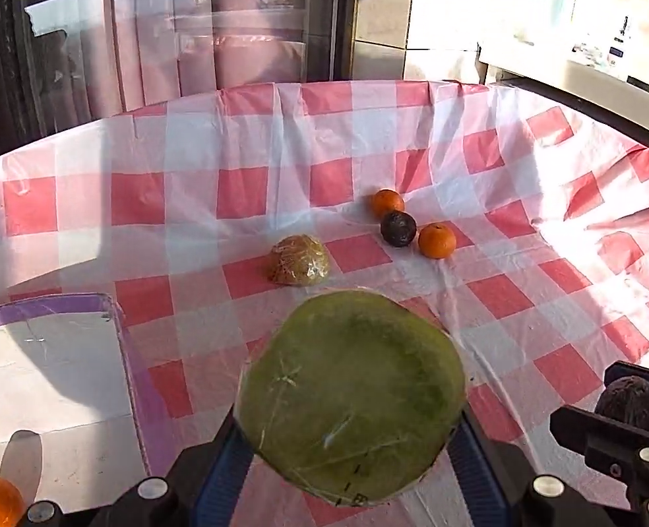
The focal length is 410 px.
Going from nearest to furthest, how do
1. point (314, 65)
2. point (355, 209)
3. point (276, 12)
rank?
point (355, 209)
point (276, 12)
point (314, 65)

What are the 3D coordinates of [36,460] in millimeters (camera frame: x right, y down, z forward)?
(-227, 142, 228)

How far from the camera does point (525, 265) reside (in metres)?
0.44

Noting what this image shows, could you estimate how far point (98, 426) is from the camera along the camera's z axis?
0.26 meters

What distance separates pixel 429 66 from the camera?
0.59m

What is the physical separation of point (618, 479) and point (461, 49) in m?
0.72

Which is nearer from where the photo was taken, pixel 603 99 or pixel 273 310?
pixel 273 310

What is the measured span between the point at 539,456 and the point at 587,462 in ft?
0.57

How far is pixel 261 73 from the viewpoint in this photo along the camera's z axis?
2.148 feet

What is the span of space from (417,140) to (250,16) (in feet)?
1.21

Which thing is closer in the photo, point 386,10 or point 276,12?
point 386,10

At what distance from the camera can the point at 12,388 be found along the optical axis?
220 millimetres

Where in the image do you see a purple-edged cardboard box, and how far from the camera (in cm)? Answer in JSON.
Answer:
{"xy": [24, 402], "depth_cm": 22.9}

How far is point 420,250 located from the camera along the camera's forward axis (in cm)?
43.6

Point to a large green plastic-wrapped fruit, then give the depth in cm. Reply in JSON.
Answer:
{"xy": [350, 395], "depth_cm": 10.0}

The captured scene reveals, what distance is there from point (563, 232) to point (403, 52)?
34.9 centimetres

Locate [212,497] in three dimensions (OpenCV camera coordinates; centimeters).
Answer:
(-2.5, 5.0, 7.5)

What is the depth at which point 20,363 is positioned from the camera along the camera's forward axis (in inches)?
8.45

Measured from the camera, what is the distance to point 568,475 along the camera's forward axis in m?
0.23
